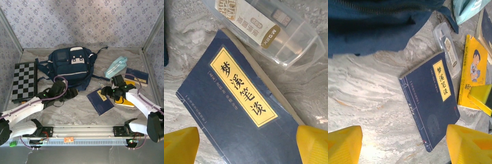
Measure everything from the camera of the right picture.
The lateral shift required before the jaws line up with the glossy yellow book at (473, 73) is 0.220 m right.
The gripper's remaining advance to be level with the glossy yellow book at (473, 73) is 0.311 m.
